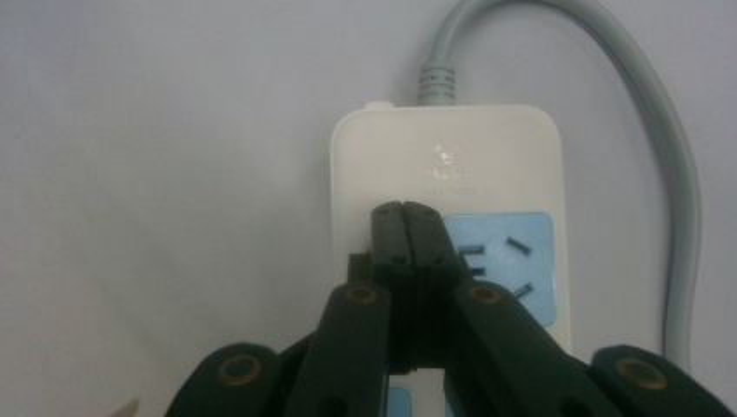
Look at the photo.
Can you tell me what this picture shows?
A dark gripper is positioned over a white power strip with light blue socket panels and a grey cord, lying on a plain pale surface.

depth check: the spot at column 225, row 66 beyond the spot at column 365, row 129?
Yes

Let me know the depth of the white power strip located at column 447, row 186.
Around 11.3 cm

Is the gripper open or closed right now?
Closed, or very nearly so.

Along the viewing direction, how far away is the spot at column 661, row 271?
Around 14.2 cm

